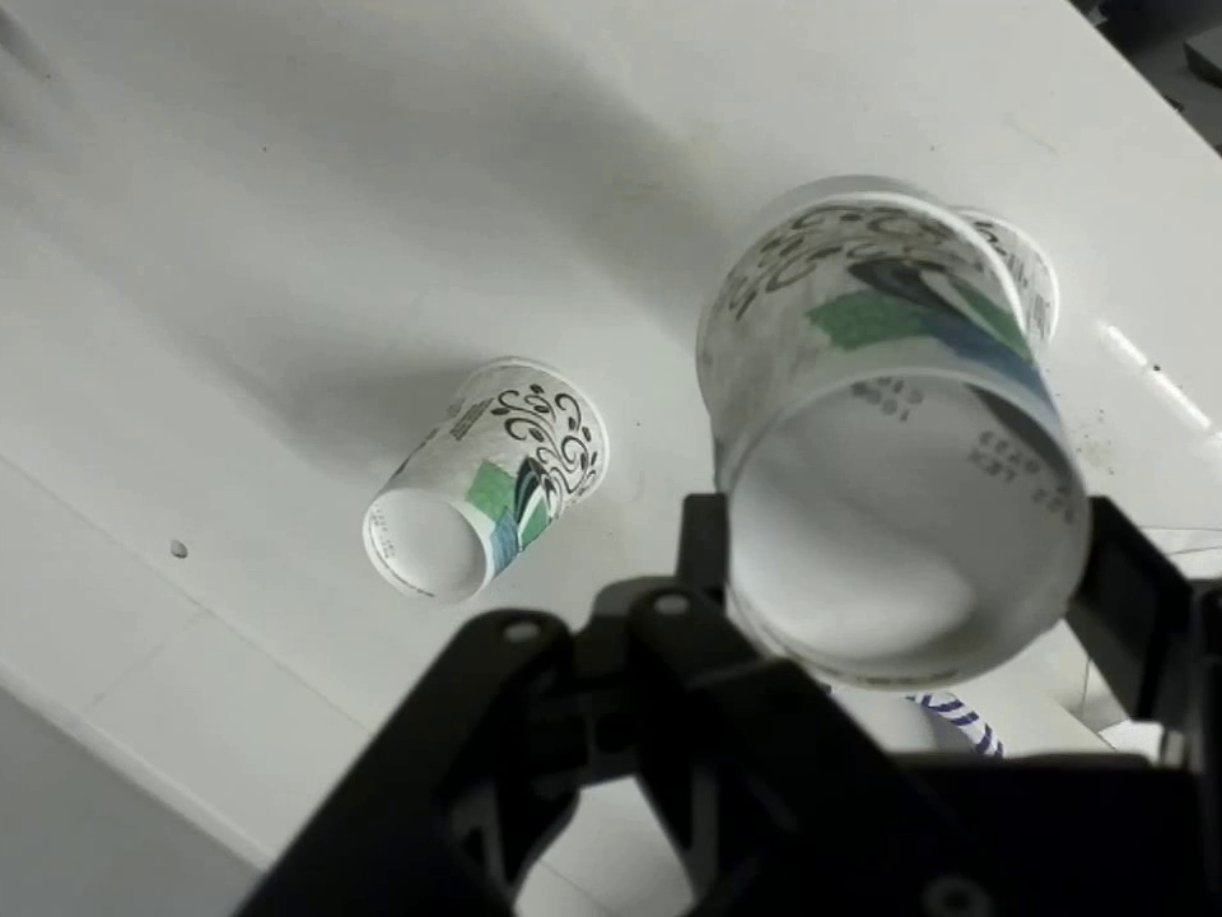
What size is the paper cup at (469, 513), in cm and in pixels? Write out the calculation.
Real span ≈ 12.8 cm
Endpoints: (409, 592), (570, 382)
Apparent span = √((570 - 409)² + (592 - 382)²) = 265 px
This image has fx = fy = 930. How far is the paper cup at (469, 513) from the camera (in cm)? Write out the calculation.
Depth = focal length · real span / apparent span = 930 · 12.8 / 265 = 44.9 cm
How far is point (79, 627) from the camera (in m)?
0.558
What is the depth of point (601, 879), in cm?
66.4
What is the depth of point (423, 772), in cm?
9.2
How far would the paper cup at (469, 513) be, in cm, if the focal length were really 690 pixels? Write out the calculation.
Depth = focal length · real span / apparent span = 690 · 12.8 / 265 = 33.3 cm
